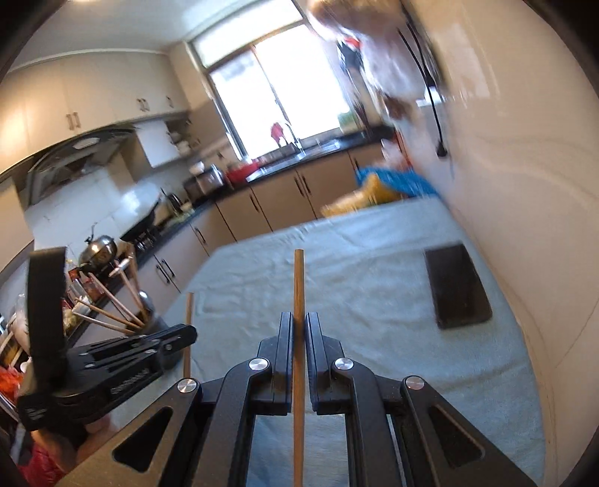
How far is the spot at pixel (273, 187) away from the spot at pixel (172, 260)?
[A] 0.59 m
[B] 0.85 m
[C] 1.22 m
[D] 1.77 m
[B] 0.85 m
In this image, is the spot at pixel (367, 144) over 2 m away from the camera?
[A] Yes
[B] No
[B] No
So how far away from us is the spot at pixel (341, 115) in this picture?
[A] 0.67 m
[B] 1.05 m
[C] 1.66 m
[C] 1.66 m
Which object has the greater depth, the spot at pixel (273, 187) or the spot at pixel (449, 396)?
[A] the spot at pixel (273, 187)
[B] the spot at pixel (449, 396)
[A] the spot at pixel (273, 187)
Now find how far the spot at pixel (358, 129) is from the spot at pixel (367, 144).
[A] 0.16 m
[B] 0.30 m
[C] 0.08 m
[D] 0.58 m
[D] 0.58 m
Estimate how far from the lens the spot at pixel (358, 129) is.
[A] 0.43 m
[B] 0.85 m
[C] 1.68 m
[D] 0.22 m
[C] 1.68 m
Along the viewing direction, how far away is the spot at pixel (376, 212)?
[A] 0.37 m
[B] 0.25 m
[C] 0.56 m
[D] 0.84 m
[C] 0.56 m
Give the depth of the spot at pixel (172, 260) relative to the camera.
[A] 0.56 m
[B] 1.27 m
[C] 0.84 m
[B] 1.27 m
